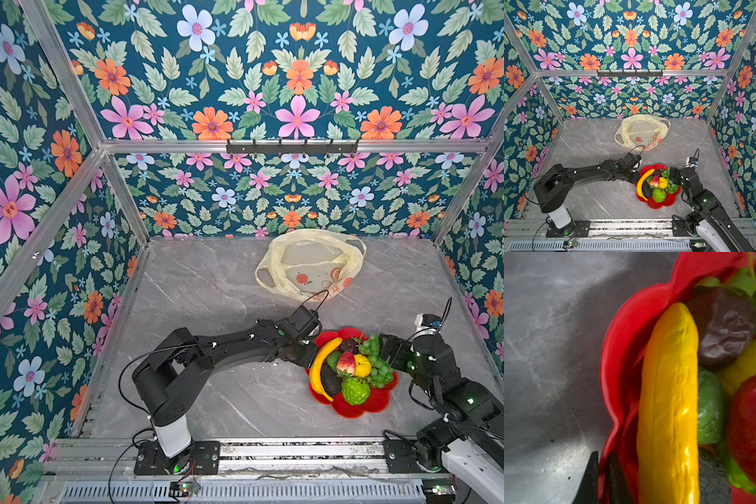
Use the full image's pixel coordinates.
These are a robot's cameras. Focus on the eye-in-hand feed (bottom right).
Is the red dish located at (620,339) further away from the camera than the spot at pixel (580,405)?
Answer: No.
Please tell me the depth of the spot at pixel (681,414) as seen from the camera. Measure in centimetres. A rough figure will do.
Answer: 7 centimetres.
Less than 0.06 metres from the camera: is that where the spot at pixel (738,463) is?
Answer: No.
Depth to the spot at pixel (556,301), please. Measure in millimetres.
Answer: 106 millimetres.
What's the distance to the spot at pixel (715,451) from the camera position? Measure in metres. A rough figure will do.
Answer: 0.12 metres.
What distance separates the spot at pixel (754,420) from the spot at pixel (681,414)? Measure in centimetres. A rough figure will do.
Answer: 5 centimetres.
